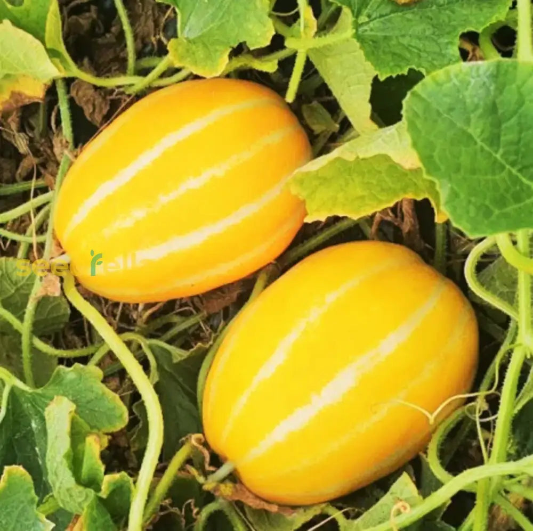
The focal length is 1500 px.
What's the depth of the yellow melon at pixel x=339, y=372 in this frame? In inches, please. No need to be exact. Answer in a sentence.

In camera coordinates, the yellow melon at pixel x=339, y=372 has a depth of 28 inches.

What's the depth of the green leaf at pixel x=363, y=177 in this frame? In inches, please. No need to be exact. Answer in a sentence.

In camera coordinates, the green leaf at pixel x=363, y=177 has a depth of 27 inches.

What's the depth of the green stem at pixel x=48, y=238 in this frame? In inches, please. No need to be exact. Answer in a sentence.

In camera coordinates, the green stem at pixel x=48, y=238 has a depth of 30 inches.

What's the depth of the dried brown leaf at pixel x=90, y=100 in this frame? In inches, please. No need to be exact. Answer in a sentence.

In camera coordinates, the dried brown leaf at pixel x=90, y=100 has a depth of 31 inches.

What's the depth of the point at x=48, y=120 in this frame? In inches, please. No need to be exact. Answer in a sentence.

In camera coordinates, the point at x=48, y=120 has a depth of 33 inches.

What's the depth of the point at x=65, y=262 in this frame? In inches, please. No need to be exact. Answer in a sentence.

In camera coordinates, the point at x=65, y=262 has a depth of 30 inches.

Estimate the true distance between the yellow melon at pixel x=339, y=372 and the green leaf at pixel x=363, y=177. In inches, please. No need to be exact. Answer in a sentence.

Taking depth into account, the yellow melon at pixel x=339, y=372 and the green leaf at pixel x=363, y=177 are 4 inches apart.

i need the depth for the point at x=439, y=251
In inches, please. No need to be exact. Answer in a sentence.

Relative to the camera, the point at x=439, y=251 sits at a depth of 31 inches.

